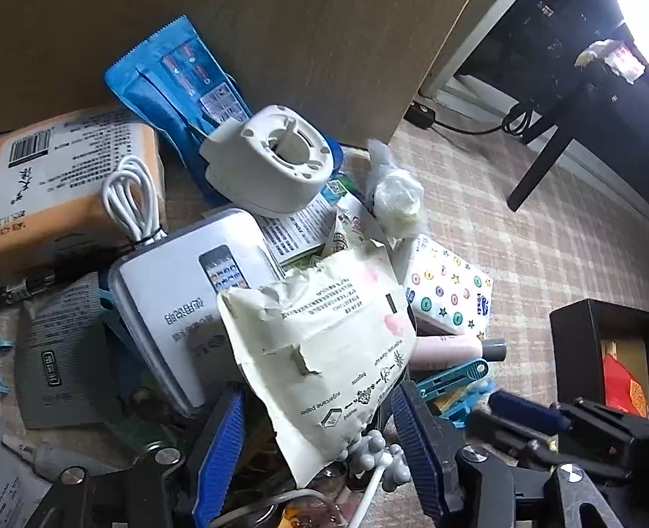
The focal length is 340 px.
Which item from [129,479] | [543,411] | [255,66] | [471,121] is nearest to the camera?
[129,479]

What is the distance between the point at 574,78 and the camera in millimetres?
218

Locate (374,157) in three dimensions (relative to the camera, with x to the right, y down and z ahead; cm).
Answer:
(3.5, -7.6, 23.2)

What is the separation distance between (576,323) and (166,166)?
0.343m

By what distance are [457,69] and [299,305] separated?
31.6cm

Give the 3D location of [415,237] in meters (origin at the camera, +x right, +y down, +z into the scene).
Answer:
(0.055, -0.017, 0.203)

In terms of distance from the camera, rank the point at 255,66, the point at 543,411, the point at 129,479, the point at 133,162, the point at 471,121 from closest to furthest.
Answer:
the point at 129,479, the point at 133,162, the point at 543,411, the point at 255,66, the point at 471,121

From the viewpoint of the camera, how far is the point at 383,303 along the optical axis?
0.147m

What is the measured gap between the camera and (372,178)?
21.6 centimetres

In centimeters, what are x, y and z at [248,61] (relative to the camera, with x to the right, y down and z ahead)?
(-4.7, -12.9, 18.3)

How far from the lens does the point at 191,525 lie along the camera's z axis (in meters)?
0.052

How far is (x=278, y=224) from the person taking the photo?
194mm

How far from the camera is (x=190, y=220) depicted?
191 millimetres

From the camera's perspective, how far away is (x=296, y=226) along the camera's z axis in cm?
19.5

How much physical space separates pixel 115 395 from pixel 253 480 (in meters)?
0.076

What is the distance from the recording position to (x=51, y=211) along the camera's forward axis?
123mm

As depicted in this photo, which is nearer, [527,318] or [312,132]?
[312,132]

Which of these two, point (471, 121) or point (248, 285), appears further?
point (471, 121)

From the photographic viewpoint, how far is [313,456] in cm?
11.0

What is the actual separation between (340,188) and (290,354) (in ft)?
0.468

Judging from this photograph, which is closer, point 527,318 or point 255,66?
point 255,66

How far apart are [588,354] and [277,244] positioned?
0.868ft

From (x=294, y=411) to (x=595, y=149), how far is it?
2.053 ft
